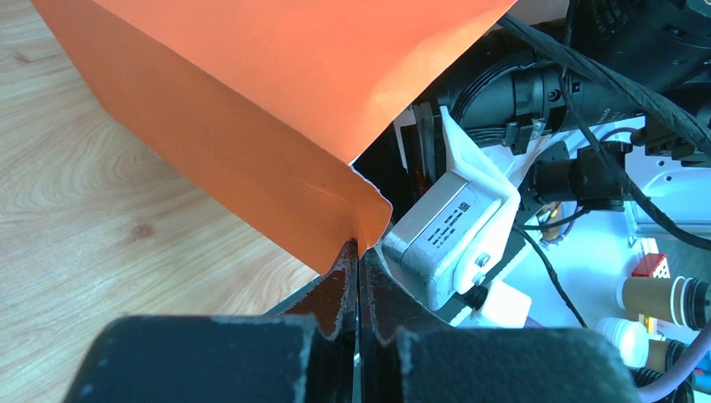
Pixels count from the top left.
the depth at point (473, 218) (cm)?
Around 12.6cm.
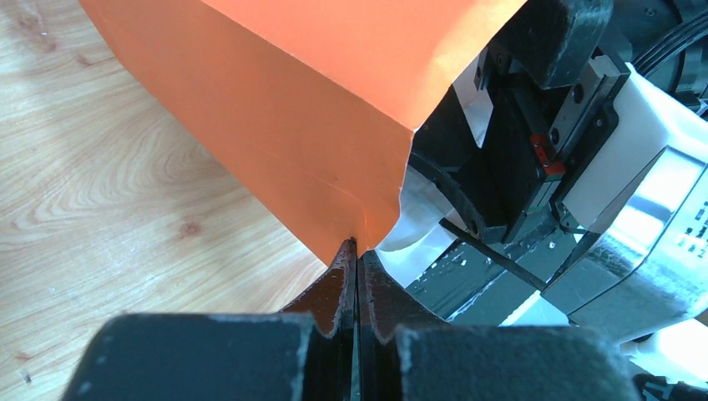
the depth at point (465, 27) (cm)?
Around 9.3cm.
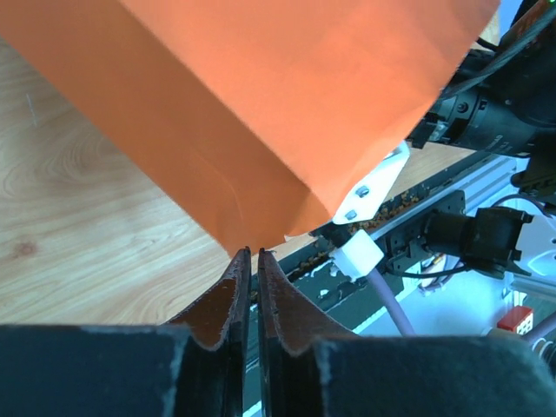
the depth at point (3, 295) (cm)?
Around 26.8cm.
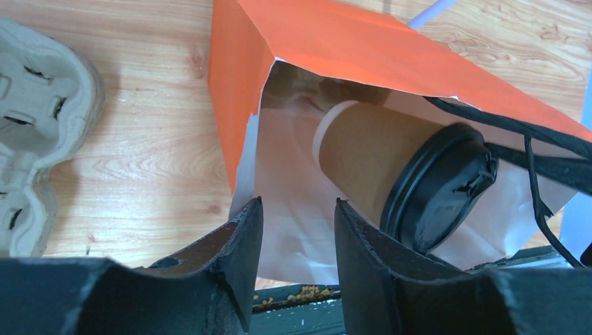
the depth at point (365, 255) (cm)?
Around 8.4cm.
